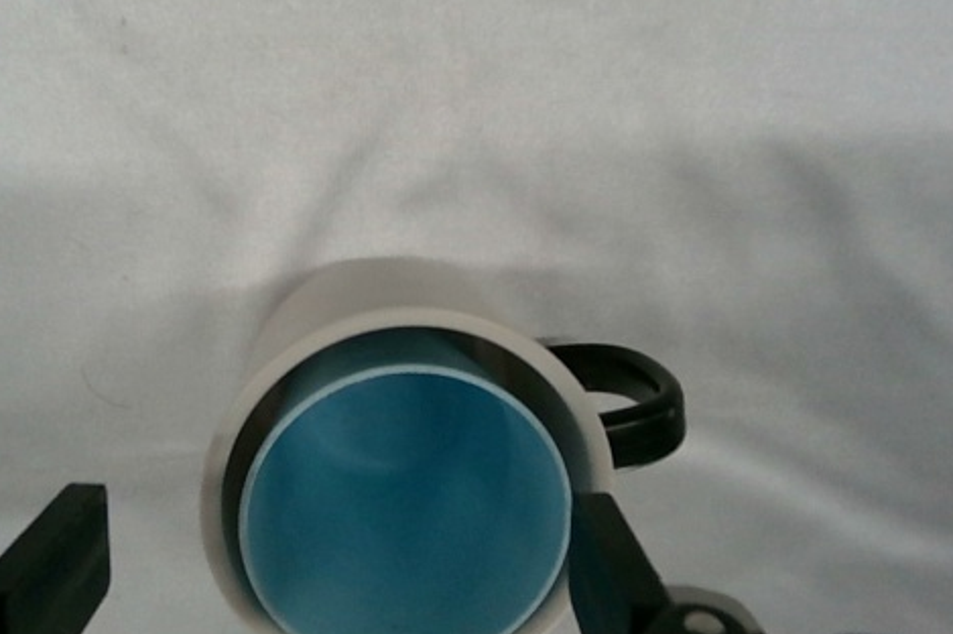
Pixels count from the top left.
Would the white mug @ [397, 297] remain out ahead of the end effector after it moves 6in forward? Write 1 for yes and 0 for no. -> 0
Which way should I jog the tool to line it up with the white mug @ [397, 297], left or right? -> Should be right.
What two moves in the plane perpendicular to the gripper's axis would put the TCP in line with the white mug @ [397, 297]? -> Move the gripper 0.5in to the right and 1.5in up.
